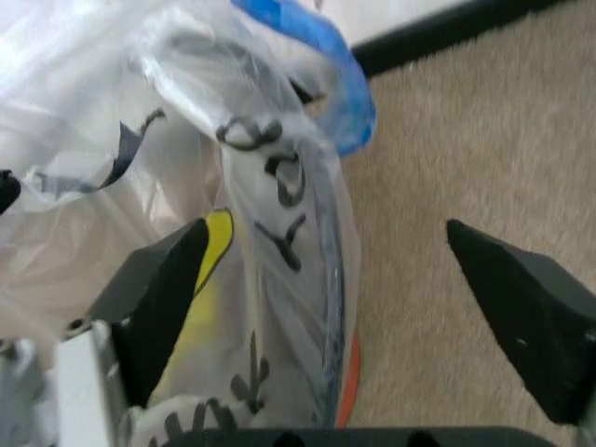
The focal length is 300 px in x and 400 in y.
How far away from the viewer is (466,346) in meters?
0.31

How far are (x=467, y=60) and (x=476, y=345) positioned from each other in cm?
28.0

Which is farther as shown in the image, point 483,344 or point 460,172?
point 460,172

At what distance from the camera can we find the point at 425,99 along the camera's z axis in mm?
405

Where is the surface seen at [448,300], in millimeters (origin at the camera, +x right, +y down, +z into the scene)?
(169, 60, 328)

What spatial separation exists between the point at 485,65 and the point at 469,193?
142mm

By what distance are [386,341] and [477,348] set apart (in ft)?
0.29

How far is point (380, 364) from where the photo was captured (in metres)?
0.33

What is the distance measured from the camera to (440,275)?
33.8 centimetres

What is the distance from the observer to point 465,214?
1.152 ft

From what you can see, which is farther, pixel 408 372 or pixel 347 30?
pixel 347 30

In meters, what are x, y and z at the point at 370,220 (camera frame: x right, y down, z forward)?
(0.095, -0.007, 0.379)

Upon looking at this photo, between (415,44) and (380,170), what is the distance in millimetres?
142

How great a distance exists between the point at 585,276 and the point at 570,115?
146mm

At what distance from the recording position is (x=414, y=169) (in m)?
0.38

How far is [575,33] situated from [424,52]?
0.18 m

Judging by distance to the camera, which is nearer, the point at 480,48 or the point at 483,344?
the point at 483,344

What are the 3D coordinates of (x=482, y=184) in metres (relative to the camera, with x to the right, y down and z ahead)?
(0.224, -0.038, 0.354)

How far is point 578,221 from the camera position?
312mm

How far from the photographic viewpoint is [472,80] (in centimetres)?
39.3

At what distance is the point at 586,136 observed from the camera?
13.14 inches
